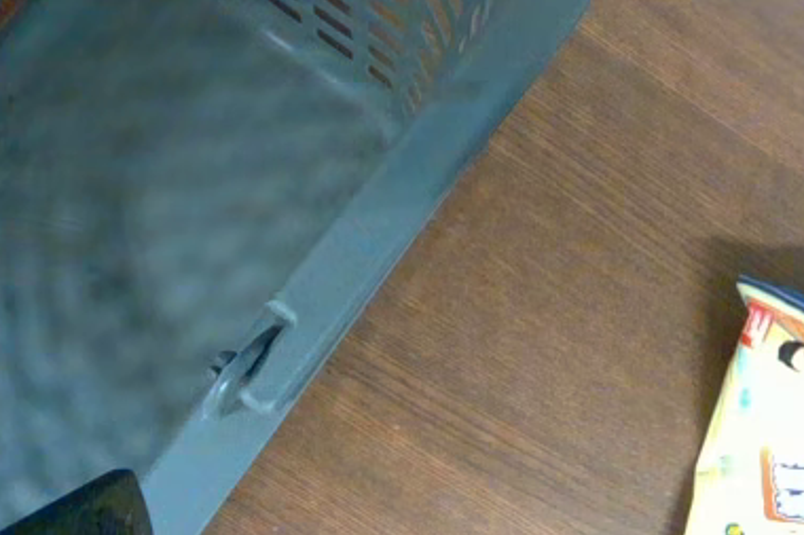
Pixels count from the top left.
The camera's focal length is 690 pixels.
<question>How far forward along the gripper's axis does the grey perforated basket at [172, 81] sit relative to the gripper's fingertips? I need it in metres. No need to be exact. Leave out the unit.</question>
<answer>0.33</answer>
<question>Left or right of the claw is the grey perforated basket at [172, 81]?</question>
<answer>left</answer>
